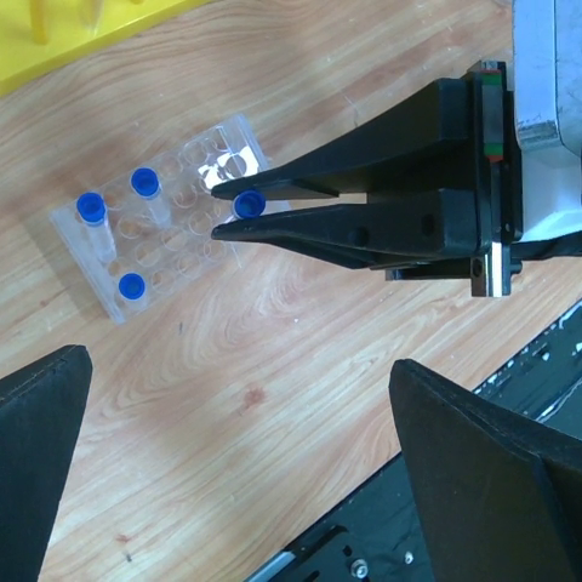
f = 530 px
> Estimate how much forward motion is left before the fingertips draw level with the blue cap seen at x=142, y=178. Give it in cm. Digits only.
12.8
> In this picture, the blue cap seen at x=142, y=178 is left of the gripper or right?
left
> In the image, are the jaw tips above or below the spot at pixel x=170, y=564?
above
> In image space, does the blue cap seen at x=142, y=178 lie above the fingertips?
yes
